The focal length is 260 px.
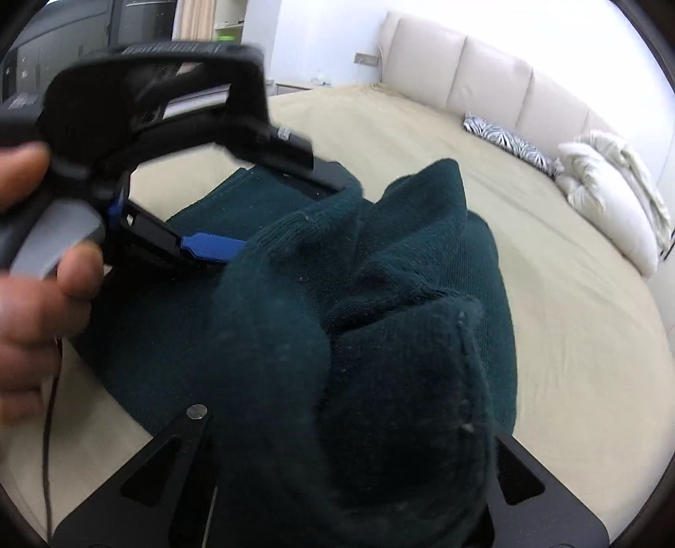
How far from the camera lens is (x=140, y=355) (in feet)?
0.334

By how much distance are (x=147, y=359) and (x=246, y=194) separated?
126 millimetres

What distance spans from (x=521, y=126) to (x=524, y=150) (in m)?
0.391

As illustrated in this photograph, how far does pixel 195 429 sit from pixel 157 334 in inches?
2.88

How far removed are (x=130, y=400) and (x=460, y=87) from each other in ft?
7.022

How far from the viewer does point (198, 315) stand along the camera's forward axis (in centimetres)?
11.8

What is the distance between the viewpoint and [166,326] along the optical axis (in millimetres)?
113

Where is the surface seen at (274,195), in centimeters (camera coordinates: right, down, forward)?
(-4.1, -6.1, 17.8)

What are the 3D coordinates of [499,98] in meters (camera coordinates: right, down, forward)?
(1.172, -1.275, 1.208)

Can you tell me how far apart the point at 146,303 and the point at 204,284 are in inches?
1.43

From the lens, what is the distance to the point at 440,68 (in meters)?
1.294

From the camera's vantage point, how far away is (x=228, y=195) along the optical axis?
16.8cm

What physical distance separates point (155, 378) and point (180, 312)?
3.7cm

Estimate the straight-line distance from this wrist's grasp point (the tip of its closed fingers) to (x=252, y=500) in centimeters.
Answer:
8.2

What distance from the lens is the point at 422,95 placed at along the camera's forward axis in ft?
4.888

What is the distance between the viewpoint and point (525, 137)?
4.116ft

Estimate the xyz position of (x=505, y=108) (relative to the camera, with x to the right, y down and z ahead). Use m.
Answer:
(1.216, -1.208, 1.223)

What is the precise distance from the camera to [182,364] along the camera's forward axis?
103 millimetres

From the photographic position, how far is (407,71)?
1422 millimetres
